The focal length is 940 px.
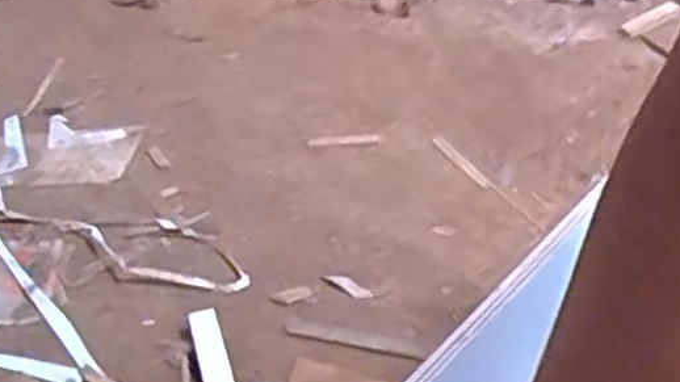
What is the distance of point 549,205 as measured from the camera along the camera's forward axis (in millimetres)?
1405

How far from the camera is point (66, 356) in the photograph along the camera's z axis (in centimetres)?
117.1

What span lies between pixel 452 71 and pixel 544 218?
1.585ft

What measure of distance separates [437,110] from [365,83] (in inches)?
6.11

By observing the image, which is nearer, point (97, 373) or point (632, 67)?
point (97, 373)

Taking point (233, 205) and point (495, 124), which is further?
point (495, 124)

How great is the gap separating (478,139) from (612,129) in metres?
0.22

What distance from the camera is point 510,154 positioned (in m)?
1.53

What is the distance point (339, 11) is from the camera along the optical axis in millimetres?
2133

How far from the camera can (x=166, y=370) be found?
1.14 meters

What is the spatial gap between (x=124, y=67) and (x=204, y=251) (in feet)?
2.07

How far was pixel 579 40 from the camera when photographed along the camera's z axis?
6.052 ft

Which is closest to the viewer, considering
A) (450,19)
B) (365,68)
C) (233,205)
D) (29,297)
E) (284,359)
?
(284,359)

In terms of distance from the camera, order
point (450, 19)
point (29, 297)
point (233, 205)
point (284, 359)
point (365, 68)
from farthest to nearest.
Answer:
point (450, 19) > point (365, 68) > point (233, 205) > point (29, 297) > point (284, 359)

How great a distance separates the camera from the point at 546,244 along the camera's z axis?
0.84 meters

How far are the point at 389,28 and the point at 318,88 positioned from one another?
324 mm

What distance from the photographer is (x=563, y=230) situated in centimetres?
86.3

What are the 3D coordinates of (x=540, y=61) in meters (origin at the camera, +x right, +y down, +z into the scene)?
(0.374, -0.244, 1.781)

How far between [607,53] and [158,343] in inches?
40.18

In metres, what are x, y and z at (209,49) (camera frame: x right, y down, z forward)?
(-0.264, -0.286, 1.890)

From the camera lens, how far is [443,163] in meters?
1.51

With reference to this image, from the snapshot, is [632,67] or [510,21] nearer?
[632,67]

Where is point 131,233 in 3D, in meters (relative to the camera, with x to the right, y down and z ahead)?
(-0.304, 0.062, 1.369)
